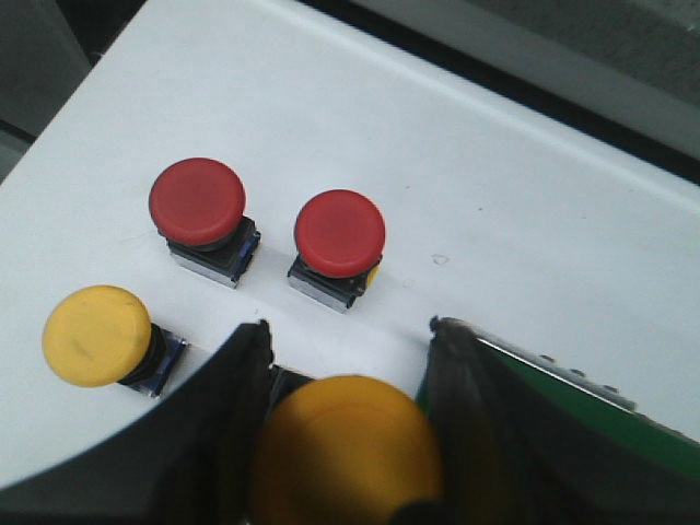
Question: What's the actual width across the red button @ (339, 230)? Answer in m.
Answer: Around 0.037 meters

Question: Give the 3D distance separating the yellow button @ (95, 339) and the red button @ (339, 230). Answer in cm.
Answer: Around 10.0 centimeters

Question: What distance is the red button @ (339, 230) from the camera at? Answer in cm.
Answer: Around 22.1 centimeters

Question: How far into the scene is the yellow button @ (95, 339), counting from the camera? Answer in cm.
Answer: Around 19.8 centimeters

